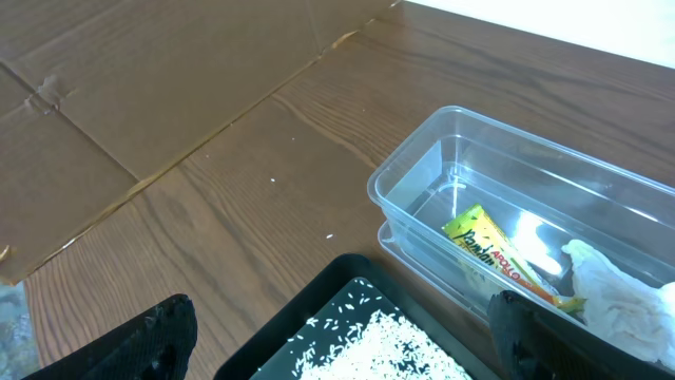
- How far does the white tissue at pixel (629, 309) sit to either side of the jaws?
- Right by 22.7 centimetres.
- How far in front of the tool tip does the white tissue at pixel (629, 309) sit along the approach axis, ignoring sideways offset?
- Approx. 12.8 centimetres.
